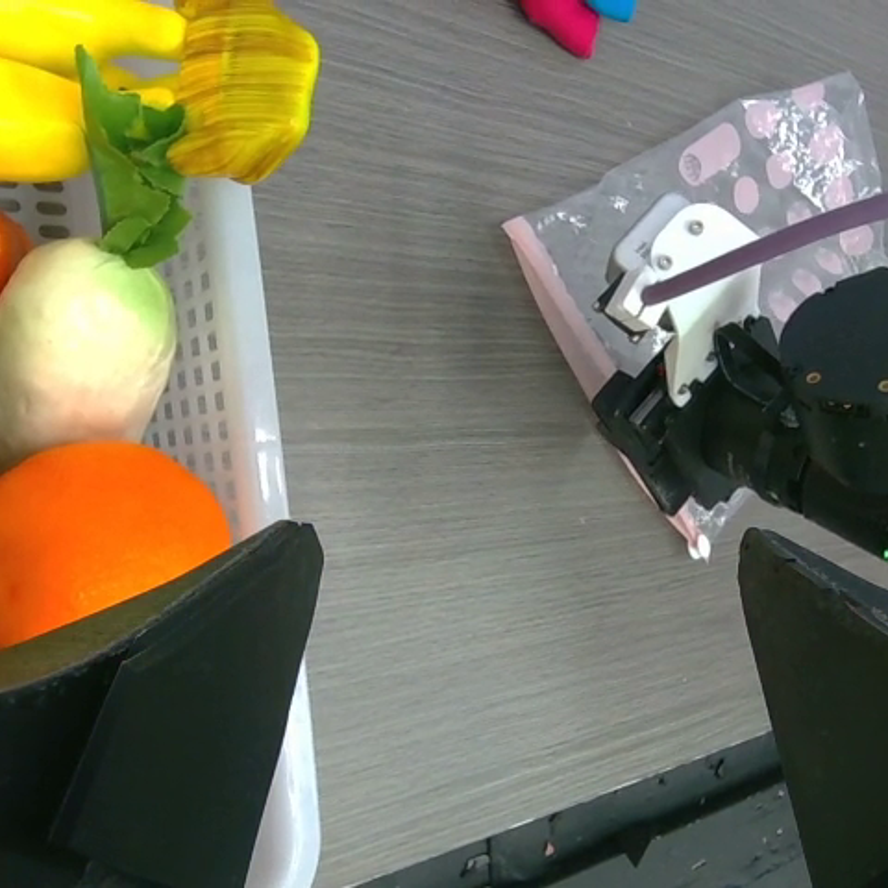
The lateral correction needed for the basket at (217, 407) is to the left.
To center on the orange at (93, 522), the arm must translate left.
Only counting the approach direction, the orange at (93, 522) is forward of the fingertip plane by 34 mm.
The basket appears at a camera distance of 251 mm.
